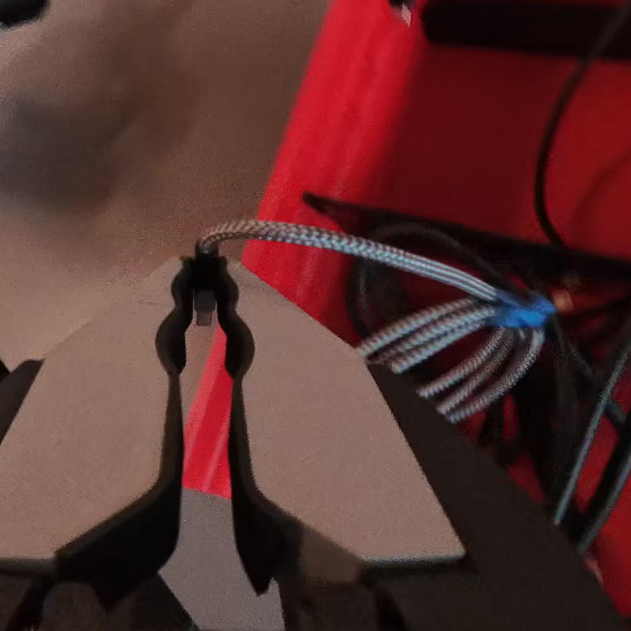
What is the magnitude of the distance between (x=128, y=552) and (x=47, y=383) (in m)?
0.033

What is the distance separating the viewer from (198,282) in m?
0.133

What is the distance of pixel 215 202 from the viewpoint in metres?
0.346

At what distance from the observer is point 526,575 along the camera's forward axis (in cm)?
6.9

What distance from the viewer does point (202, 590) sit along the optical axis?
316mm

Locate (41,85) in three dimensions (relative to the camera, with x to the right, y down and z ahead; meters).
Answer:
(-0.232, -0.194, 0.407)

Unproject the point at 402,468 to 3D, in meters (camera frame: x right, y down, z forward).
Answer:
(0.011, 0.022, 0.080)

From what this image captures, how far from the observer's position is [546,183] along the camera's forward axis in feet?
0.956

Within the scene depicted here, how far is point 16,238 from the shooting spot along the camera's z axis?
39.5cm

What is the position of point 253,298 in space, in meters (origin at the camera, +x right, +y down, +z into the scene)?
(-0.015, -0.004, 0.114)

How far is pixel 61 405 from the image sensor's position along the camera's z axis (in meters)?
0.079

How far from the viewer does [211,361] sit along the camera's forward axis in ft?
0.717

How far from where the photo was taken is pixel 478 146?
0.302 meters
